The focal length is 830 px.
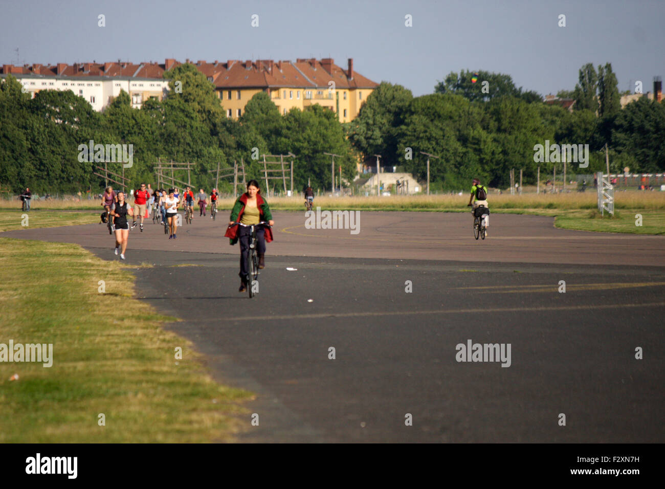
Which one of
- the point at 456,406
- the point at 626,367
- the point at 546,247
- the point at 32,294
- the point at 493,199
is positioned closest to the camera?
the point at 456,406

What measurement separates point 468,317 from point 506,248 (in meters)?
12.8

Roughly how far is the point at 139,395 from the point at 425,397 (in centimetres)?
232

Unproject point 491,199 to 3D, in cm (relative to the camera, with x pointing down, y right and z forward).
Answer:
(-375, 1331, 6994)

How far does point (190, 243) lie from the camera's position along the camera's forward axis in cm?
2733

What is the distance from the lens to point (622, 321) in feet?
35.0

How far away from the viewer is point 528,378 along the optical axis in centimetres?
752

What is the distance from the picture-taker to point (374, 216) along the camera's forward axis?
54.5 metres

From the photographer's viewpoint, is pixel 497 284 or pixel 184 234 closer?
pixel 497 284

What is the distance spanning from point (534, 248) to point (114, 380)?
59.2 feet

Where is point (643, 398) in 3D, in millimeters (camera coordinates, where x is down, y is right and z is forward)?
(1243, 2513, 6750)

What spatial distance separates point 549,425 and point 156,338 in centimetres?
511

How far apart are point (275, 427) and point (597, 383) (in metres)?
3.03

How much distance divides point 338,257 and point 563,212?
35.9 meters

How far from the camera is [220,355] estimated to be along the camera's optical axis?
864 centimetres

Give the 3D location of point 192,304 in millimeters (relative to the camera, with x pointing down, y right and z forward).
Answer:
(914, -2127, 12688)

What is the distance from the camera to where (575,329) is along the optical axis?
1015cm

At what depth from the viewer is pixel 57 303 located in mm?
12609

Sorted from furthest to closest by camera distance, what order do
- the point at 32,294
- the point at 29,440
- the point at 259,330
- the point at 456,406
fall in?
the point at 32,294
the point at 259,330
the point at 456,406
the point at 29,440

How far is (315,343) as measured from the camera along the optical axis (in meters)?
9.22

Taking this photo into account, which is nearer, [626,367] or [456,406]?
[456,406]

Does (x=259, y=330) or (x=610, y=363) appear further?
(x=259, y=330)
